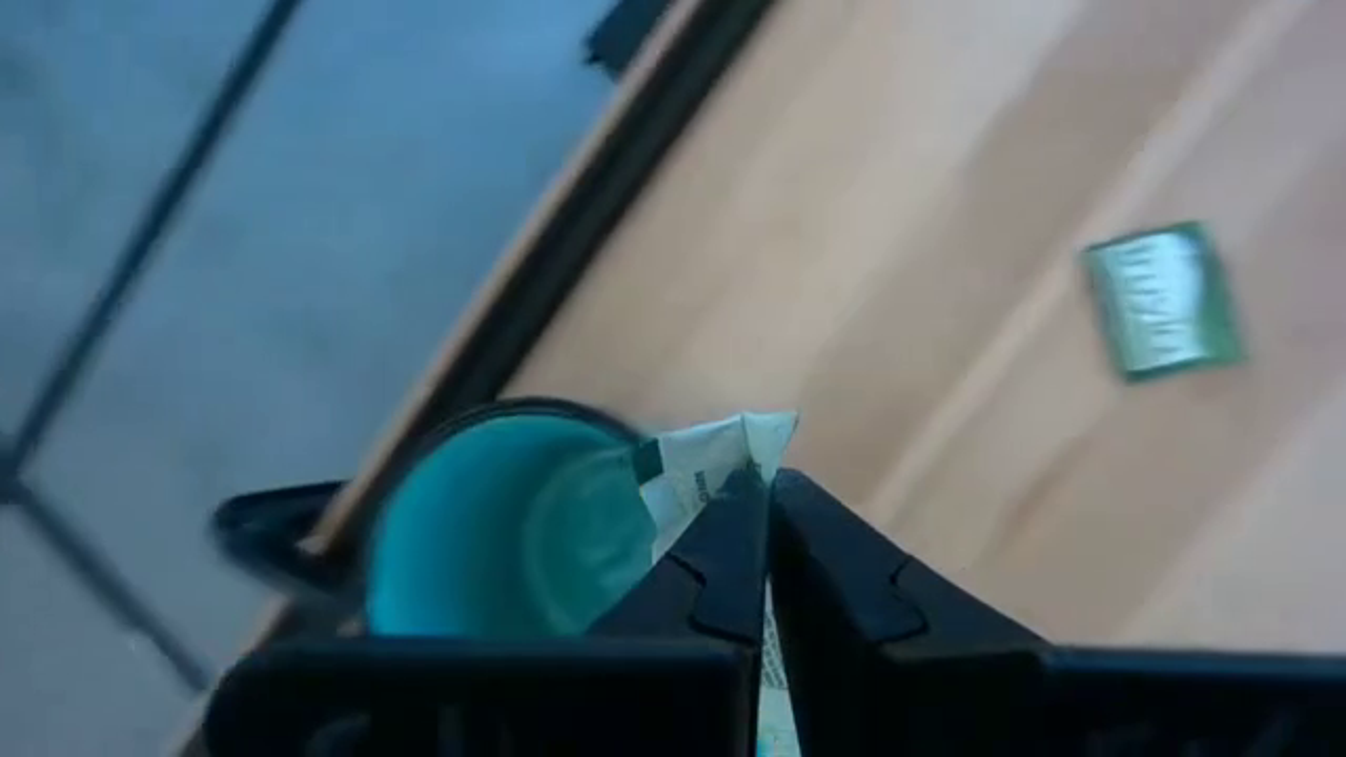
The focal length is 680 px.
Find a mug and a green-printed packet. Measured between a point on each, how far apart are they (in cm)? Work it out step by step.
Mug: at (512, 537), depth ~ 25.4 cm
Green-printed packet: at (1157, 272), depth ~ 23.4 cm
Offset in the image plane ~ 24.8 cm
Depth offset = 25.4 - 23.4 = 2.0 cm
Distance = sqrt(offset in the image plane**2 + depth offset**2) = sqrt(24.8**2 + 2.0**2) = 24.9 cm
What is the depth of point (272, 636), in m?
0.277
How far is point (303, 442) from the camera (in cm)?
130.3
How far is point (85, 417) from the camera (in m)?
1.443
